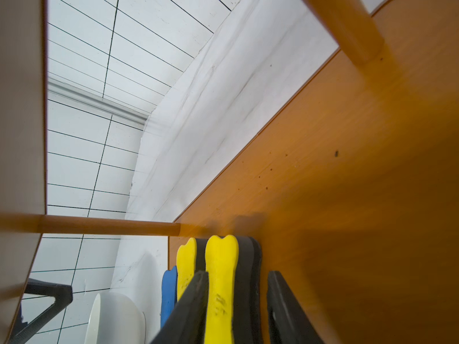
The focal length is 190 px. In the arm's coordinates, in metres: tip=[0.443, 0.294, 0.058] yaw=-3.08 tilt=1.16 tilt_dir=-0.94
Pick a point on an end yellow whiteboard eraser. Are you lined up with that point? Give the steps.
End yellow whiteboard eraser: pixel (221, 259)
Where the gripper would land, going straight down: (282, 279)
Gap right in the picture: about -0.029 m
Gap up in the picture: about 0.010 m
Picture right, in the arm's axes = (cos(yaw), sin(yaw)) = (cos(-3.08), sin(-3.08)) = (-0.998, -0.062)
Picture up, in the arm's axes = (-sin(yaw), cos(yaw)) = (0.062, -0.998)
Move = gap right * picture right + gap up * picture up = -0.029 * (-0.998, -0.062) + 0.010 * (0.062, -0.998) = (0.030, -0.008) m
Goal = tip + move = (0.443, 0.294) + (0.030, -0.008) = (0.473, 0.286) m
Length of the move = sqrt(0.030^2 + (-0.008)^2) = 0.031 m
Lined up (within 0.02 m)? 0.031 >= 0.02, so no
